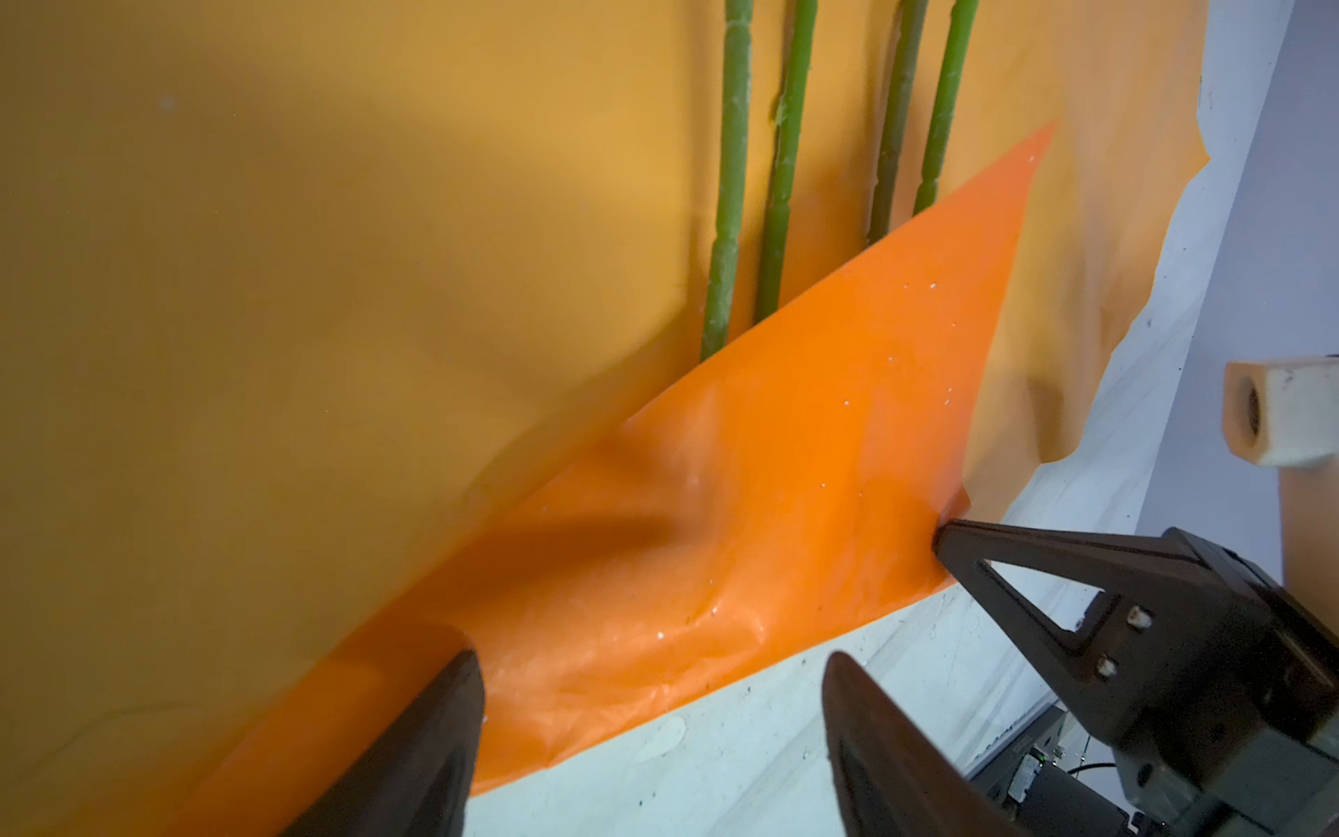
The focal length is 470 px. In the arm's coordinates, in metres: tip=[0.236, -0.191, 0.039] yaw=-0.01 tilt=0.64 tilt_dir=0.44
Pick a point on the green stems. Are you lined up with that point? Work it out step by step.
Green stems: at (730, 183)
Going straight down, the gripper lands at: (604, 627)
Gap right in the picture ≈ 0.029 m
Gap up in the picture ≈ 0.094 m
Picture right, in the arm's axes = (cos(yaw), sin(yaw)) = (cos(-0.01), sin(-0.01)) = (1.000, -0.010)
Picture up, in the arm's axes = (-sin(yaw), cos(yaw)) = (0.010, 1.000)
Move = gap right · picture right + gap up · picture up = 0.029 · (1.000, -0.010) + 0.094 · (0.010, 1.000) = (0.030, 0.094) m
Goal = tip + move = (0.236, -0.191) + (0.030, 0.094) = (0.266, -0.097) m
Length of the move = √(0.030² + 0.094²) = 0.099 m
Lined up (within 0.02 m)? 0.099 ≥ 0.02, so no
